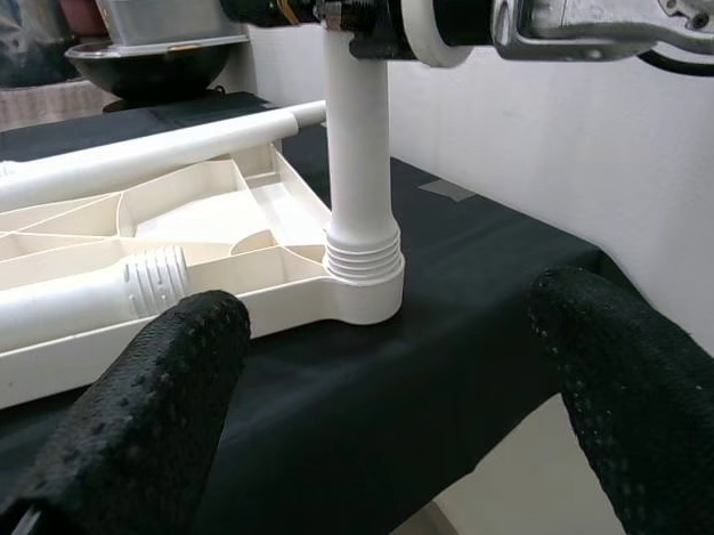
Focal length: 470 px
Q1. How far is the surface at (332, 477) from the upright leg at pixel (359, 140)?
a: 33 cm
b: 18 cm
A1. b

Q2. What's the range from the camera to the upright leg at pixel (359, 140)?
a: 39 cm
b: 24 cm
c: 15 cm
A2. b

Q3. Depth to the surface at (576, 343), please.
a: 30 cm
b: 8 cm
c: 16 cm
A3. b

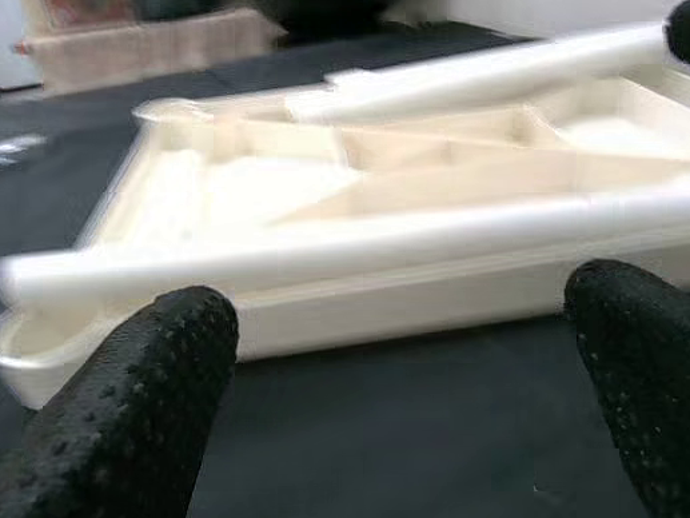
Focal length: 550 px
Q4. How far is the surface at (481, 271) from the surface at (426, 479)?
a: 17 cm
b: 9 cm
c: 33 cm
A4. b

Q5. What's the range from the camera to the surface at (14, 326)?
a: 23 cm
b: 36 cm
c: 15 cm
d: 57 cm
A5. a

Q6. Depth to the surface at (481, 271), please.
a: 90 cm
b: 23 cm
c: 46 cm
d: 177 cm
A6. b

